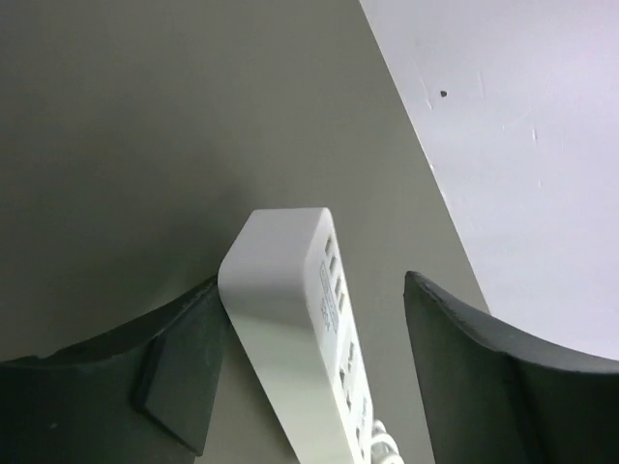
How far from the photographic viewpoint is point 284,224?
13.8 centimetres

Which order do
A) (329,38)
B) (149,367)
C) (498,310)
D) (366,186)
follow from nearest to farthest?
(149,367)
(329,38)
(366,186)
(498,310)

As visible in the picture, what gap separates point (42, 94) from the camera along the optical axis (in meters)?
0.113

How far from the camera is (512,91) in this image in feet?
0.987

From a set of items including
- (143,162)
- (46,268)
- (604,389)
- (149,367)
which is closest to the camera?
(604,389)

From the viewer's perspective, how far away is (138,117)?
138mm

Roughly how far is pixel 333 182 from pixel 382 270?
3.90 inches

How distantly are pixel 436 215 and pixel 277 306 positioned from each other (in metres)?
0.339

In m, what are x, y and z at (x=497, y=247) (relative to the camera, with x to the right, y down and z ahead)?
(0.243, 0.020, 0.498)

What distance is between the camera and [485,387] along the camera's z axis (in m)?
0.077

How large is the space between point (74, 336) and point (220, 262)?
0.209 ft

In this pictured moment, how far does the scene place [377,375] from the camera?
0.305 metres

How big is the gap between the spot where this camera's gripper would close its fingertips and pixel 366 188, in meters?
0.151

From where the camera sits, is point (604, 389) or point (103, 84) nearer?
point (604, 389)

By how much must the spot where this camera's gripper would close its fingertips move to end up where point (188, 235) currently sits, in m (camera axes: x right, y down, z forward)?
(-0.053, -0.018, 0.007)

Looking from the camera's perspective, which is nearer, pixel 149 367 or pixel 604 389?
pixel 604 389

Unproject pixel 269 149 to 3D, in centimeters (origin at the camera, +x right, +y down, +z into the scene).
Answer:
(-2.3, -4.3, 19.7)

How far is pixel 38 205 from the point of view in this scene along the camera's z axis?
4.43 inches

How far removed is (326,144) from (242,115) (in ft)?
0.239

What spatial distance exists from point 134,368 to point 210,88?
0.129 meters

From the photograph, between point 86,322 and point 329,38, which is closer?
point 86,322

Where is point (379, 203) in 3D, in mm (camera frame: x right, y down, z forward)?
(52, -23, 305)

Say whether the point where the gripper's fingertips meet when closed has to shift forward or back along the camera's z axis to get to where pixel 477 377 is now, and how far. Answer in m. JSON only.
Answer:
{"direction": "back", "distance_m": 0.069}

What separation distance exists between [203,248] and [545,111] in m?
0.296

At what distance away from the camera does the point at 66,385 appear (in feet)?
0.175

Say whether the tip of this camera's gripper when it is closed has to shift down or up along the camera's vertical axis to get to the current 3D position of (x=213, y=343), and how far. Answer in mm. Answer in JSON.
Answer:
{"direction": "down", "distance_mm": 18}

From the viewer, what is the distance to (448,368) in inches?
3.88
